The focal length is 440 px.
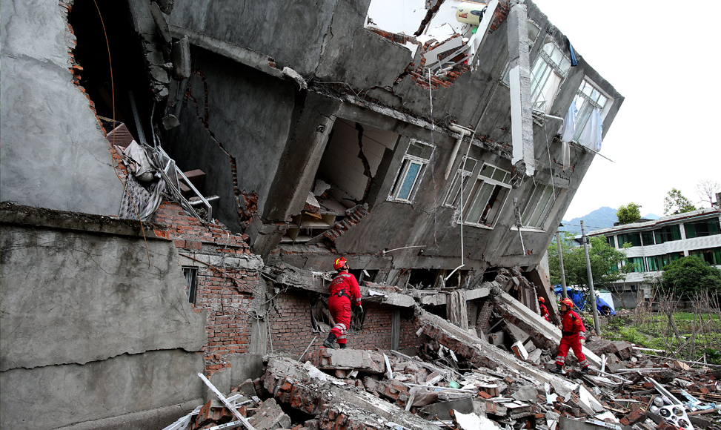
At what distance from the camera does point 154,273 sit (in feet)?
19.6

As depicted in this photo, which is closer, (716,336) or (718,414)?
(718,414)

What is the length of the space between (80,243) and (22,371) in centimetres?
149

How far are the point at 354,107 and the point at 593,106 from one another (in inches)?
410

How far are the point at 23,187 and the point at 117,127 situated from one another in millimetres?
1688

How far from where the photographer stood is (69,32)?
560 cm

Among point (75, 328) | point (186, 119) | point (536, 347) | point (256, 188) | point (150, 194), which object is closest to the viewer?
point (75, 328)

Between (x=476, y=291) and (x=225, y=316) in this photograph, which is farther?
(x=476, y=291)

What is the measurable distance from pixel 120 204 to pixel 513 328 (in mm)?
12219

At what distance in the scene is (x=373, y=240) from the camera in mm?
10180

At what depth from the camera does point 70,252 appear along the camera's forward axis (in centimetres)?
523

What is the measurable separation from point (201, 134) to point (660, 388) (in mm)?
11476

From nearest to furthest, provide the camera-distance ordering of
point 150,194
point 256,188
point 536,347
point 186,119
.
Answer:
1. point 150,194
2. point 256,188
3. point 186,119
4. point 536,347

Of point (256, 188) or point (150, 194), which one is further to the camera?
point (256, 188)

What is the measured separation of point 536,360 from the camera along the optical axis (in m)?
12.0

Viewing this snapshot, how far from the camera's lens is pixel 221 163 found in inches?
351

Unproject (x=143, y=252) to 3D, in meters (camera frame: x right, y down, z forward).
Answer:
(-2.90, 0.50, 5.88)

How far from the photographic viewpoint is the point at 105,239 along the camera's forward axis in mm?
5516

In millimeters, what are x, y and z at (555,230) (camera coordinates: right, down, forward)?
(7181, 560, 16234)

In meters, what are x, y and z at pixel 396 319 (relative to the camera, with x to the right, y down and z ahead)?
(0.87, 2.56, 10.77)

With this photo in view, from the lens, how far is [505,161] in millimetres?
12273

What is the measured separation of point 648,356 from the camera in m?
13.1

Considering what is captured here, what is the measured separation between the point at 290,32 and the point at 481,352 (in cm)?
734
